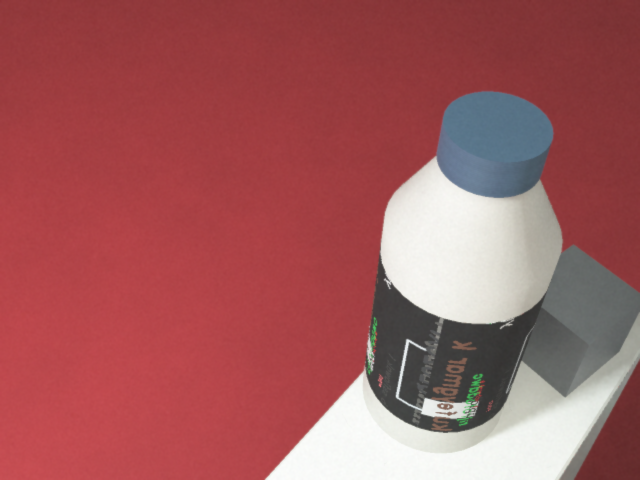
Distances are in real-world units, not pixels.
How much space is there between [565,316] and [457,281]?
8.7 centimetres

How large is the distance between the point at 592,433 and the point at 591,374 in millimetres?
65

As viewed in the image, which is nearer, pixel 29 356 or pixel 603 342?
pixel 603 342

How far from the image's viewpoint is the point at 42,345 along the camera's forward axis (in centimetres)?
58.8

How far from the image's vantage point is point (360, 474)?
30.3 cm

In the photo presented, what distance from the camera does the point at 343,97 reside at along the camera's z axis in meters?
0.788

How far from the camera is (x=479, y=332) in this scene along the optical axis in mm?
255

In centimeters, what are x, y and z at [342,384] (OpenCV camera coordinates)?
(1.5, 9.8, 57.5)

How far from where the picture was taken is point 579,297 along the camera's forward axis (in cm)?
31.7

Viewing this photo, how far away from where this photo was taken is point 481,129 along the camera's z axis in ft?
0.755

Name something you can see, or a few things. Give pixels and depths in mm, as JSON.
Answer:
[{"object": "bottle", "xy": [462, 276], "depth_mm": 241}]

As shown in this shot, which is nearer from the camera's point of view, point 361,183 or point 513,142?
point 513,142

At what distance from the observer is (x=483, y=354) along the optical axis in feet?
0.868

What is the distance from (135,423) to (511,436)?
30.5cm

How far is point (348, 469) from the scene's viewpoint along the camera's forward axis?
304 millimetres

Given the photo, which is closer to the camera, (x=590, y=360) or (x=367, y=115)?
(x=590, y=360)

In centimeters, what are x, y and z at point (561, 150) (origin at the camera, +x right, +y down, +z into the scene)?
(21.3, -7.9, 74.9)
